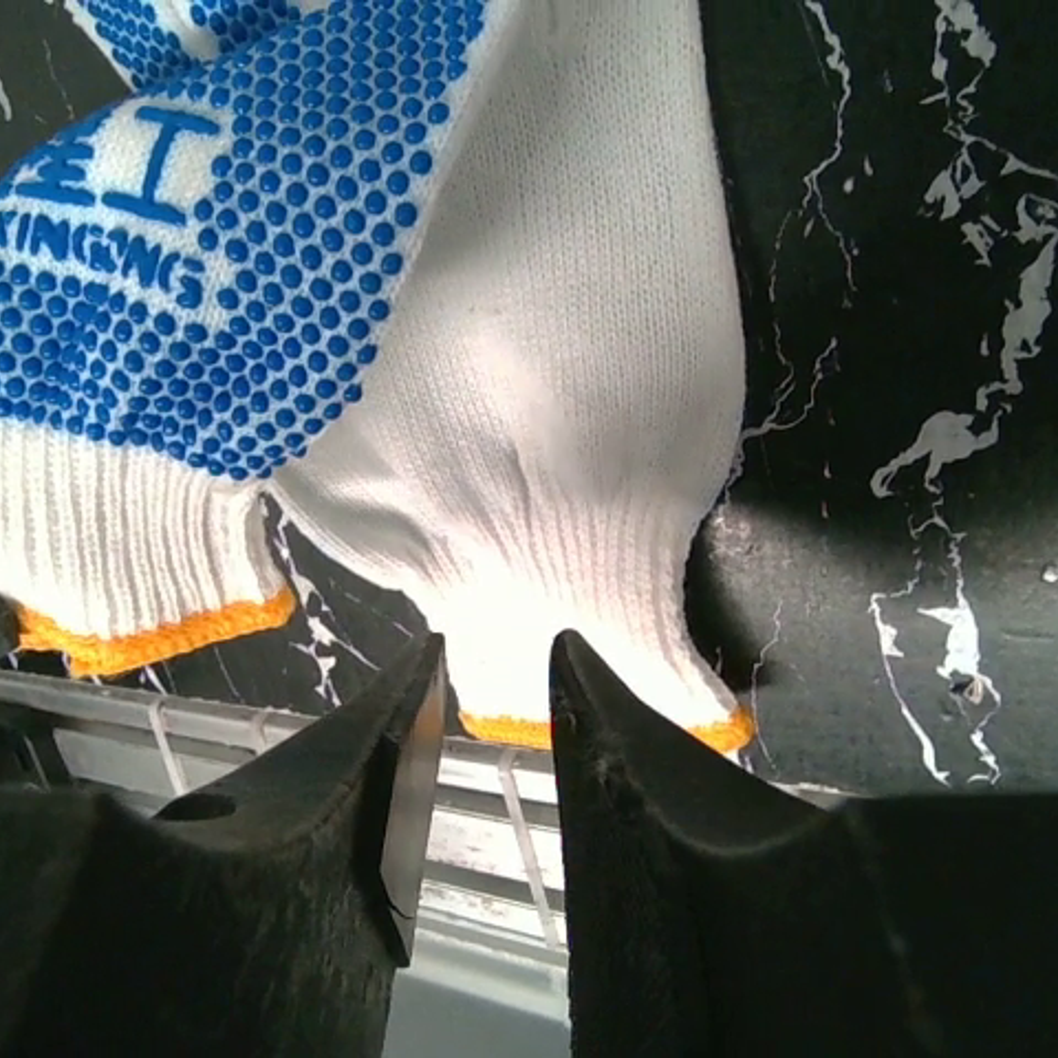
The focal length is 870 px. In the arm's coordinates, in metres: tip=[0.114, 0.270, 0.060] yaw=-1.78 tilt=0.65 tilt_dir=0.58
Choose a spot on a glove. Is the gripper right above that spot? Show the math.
Glove: at (150, 318)
Spot straight below the gripper: (587, 566)
Error right in the picture ≈ -0.050 m
Error up in the picture ≈ 0.056 m
Picture right, in the arm's axes = (cos(yaw), sin(yaw)) = (cos(-1.78), sin(-1.78)) = (-0.208, -0.978)
Picture up, in the arm's axes = (-sin(yaw), cos(yaw)) = (0.978, -0.208)
Move = error right * picture right + error up * picture up = -0.050 * (-0.208, -0.978) + 0.056 * (0.978, -0.208) = (0.065, 0.037) m
New position = tip + move = (0.114, 0.270) + (0.065, 0.037) = (0.179, 0.307) m
Length of the move = sqrt(0.065^2 + 0.037^2) = 0.075 m
Lined up (within 0.02 m)? 0.075 >= 0.02, so no
